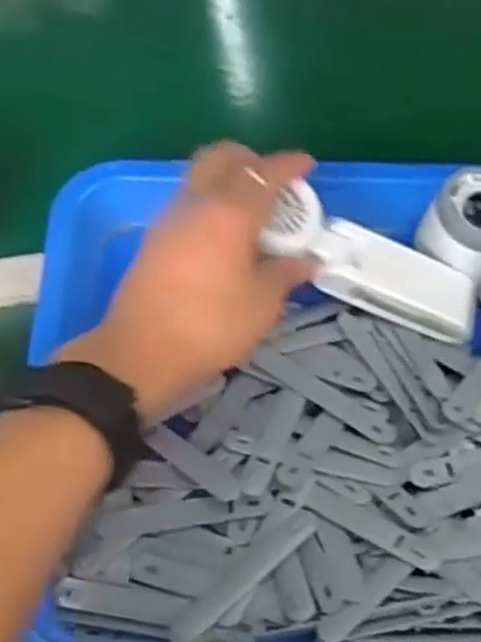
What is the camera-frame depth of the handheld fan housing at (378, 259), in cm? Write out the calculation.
Edges: (271, 214), (471, 332)
True size across the view ≈ 13.8 cm
Size in pixels = √((471 − 271)² + (332 − 214)²) = 232 px
Focal length ≈ 780 px
Distance = focal length × true size ÷ size in pixels = 780 × 13.8 ÷ 232 = 46.4 cm
